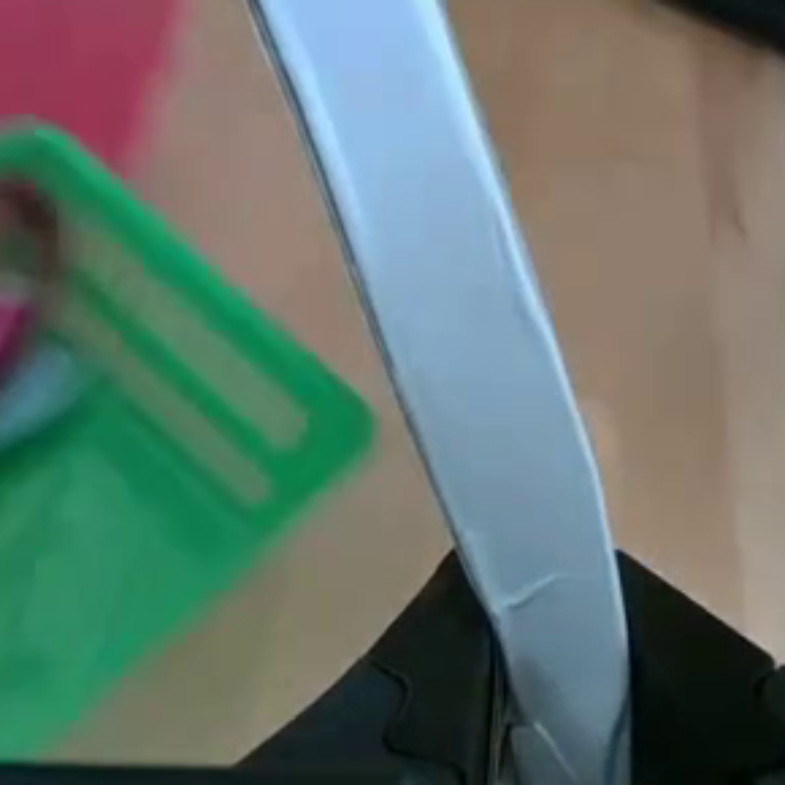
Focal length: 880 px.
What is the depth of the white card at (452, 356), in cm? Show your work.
Real span ~ 1.4 cm
Endpoints: (390, 376), (550, 325)
Apparent span = sqrt((550 - 390)**2 + (376 - 325)**2) = 168 px
Depth = focal length * real span / apparent span = 880 * 1.4 / 168 = 7.3 cm
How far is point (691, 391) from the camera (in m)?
0.322
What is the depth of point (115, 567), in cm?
21.2
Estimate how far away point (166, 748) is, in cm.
19.5
